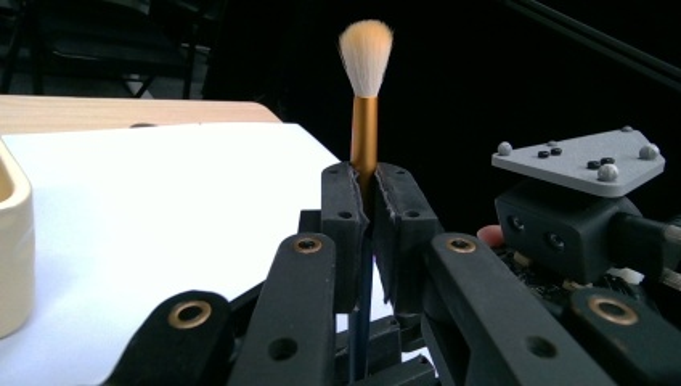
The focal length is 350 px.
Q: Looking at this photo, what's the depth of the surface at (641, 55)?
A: approximately 784 mm
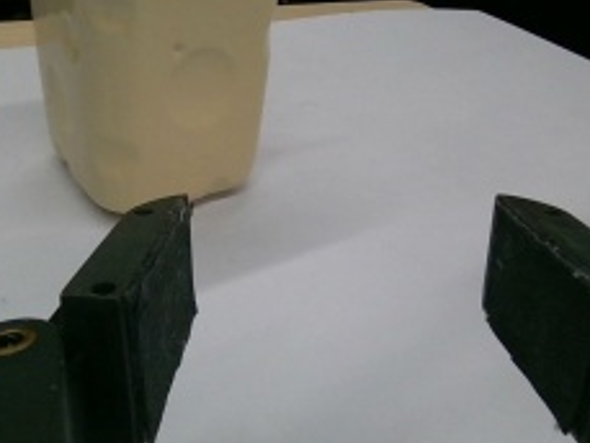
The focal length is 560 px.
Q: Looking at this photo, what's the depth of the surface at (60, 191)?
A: approximately 256 mm
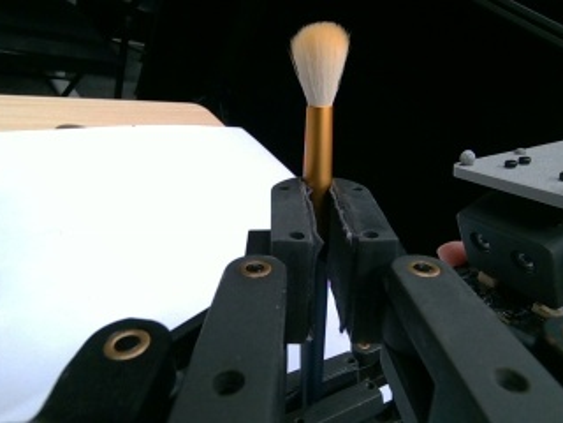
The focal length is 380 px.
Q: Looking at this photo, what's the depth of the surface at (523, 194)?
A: approximately 123 mm
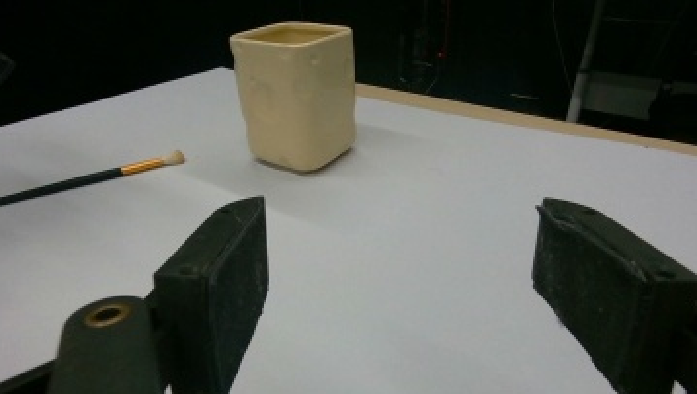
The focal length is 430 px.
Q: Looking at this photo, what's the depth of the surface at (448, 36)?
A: approximately 1948 mm
